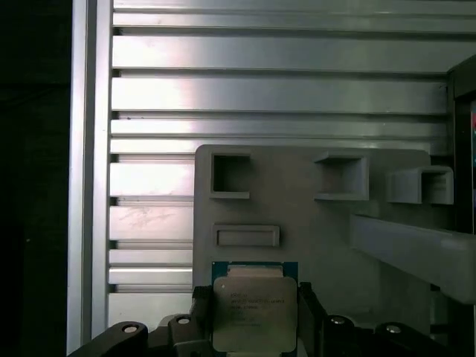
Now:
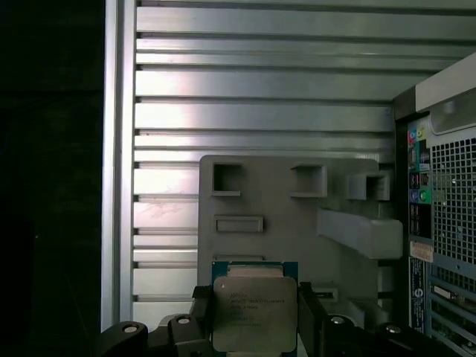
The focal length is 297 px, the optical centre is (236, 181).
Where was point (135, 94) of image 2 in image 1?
[112, 66]
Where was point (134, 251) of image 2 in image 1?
[111, 271]
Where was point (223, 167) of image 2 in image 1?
[227, 161]
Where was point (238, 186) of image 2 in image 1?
[246, 186]
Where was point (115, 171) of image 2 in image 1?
[86, 166]
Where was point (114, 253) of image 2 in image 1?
[83, 273]
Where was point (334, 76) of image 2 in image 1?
[370, 42]
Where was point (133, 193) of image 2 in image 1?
[109, 195]
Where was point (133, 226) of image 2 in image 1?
[109, 238]
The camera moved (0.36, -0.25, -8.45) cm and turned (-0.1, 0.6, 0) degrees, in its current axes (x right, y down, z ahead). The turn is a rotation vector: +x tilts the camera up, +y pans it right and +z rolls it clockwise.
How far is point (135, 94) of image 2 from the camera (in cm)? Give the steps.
Same point in image 1: (112, 66)
Lens distortion: small
With the camera's turn undone = (112, 66) rotated by (0.1, -0.6, 0) degrees = (108, 65)
Shift in y = 65 - 94 = -29 px
Pixels from centre = 65 - 181 = -116 px
Depth = (focal length · move down - pixels from centre · move ahead) / shift = (297 · (-0.25) - (-116) · (-8.45)) / (-29) = (-74.25 - 980.2) / (-29) = -1054.45 / (-29) = 36.4 cm
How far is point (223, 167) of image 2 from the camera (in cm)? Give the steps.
Same point in image 1: (227, 161)
Lens distortion: small
With the camera's turn undone = (227, 161) rotated by (0.1, -0.6, 0) degrees = (224, 160)
Shift in y = 160 - 167 = -7 px, too small to triangulate
Depth ≈ 35.1 cm
